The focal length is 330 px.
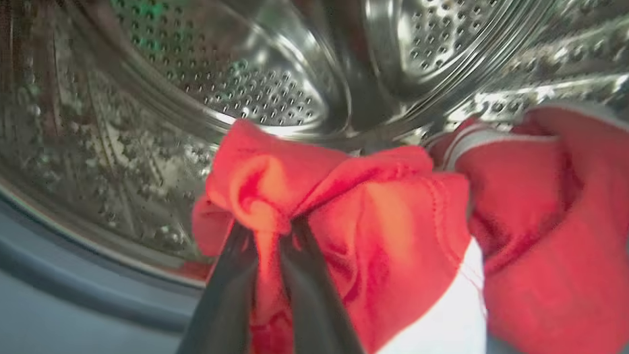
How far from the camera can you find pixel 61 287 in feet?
0.498

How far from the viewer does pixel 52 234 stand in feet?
0.520

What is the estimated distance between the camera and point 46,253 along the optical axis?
0.499ft

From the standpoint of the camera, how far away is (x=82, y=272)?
0.164m

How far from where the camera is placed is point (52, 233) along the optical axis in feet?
0.519

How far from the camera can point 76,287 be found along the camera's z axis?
0.158 meters

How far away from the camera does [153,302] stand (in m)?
0.187

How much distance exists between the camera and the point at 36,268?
0.145 meters
